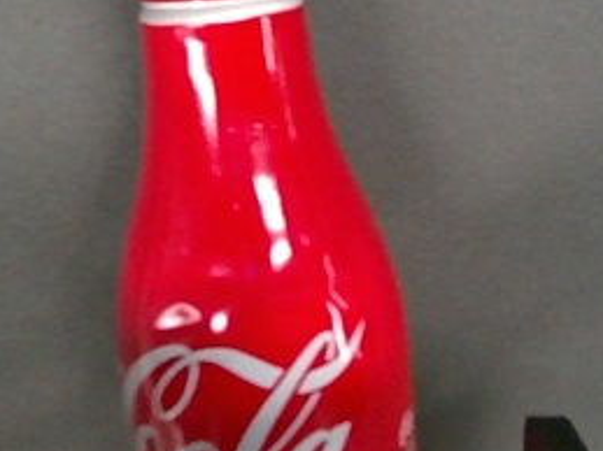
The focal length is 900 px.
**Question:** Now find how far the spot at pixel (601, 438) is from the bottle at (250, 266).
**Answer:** 110 mm

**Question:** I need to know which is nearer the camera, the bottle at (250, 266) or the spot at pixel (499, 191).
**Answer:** The bottle at (250, 266)

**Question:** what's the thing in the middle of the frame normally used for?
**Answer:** It's normally used for holding a drink.

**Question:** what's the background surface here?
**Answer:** plain grey surface

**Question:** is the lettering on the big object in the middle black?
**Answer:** No, the lettering is white.

